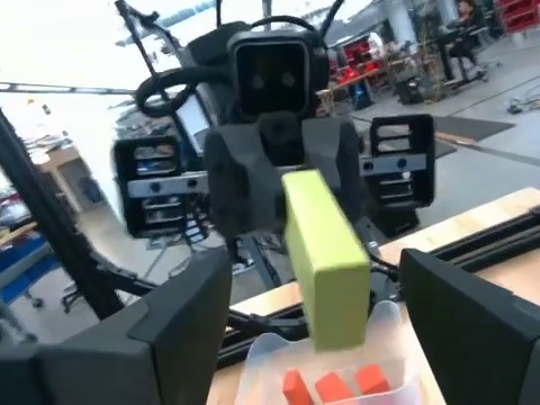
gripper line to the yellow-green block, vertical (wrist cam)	up: 1 centimeter
